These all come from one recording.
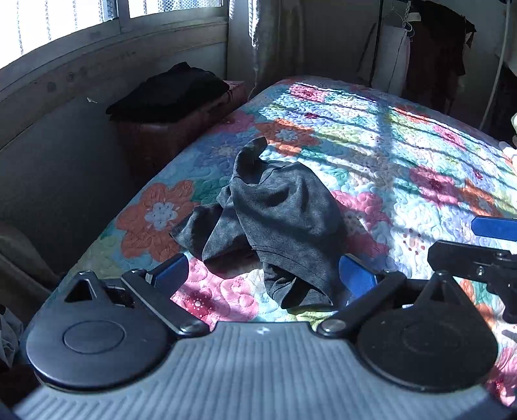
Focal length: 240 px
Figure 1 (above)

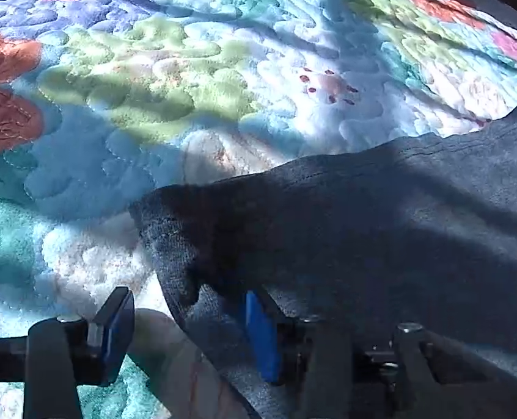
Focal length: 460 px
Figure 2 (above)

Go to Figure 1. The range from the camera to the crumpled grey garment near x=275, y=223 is 0.338 m.
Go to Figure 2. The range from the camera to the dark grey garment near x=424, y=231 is 0.227 m.
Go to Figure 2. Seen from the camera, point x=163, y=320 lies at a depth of 0.162 m.
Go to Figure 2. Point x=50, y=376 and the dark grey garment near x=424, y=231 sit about 0.200 m from each other.
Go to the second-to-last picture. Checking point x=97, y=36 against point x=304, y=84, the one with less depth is point x=97, y=36.
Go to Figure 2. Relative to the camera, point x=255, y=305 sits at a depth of 0.131 m.
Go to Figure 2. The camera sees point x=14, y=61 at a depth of 0.226 m.
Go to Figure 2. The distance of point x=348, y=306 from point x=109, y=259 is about 0.098 m.
